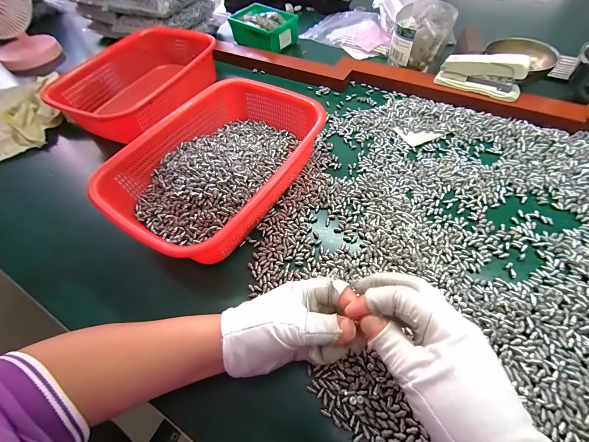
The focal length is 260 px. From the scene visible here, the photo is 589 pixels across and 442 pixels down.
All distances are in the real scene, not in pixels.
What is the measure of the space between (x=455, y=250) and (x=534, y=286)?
80mm

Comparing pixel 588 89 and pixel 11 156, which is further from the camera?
pixel 11 156

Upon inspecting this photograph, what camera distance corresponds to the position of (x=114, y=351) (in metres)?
0.21

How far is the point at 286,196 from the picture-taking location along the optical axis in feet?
1.20

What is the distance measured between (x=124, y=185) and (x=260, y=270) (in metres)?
0.22

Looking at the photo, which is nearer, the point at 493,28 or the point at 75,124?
the point at 75,124

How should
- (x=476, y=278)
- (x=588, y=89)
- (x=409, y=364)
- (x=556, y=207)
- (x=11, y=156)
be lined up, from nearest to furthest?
(x=409, y=364) < (x=476, y=278) < (x=556, y=207) < (x=588, y=89) < (x=11, y=156)

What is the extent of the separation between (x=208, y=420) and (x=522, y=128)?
1.807 feet

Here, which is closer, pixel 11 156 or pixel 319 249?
pixel 319 249

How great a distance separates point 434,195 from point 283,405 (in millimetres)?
315

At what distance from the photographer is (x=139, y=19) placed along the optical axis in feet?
1.98

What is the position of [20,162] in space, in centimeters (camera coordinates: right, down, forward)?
(-48.9, -10.4, 45.9)

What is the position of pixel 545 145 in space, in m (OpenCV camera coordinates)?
(0.353, -0.106, 0.362)

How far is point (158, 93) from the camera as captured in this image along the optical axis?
1.386ft

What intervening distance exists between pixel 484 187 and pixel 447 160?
2.47 inches

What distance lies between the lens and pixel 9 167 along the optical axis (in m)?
0.46

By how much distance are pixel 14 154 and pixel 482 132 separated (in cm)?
78.7

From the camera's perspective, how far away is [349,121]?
0.44 m

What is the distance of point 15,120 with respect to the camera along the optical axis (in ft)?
1.55

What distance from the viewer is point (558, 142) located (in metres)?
0.36

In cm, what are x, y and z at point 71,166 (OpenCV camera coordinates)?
(-46.5, -11.3, 53.7)

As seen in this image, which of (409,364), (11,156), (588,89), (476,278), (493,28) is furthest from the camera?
(493,28)

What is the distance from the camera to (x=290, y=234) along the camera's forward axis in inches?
13.07
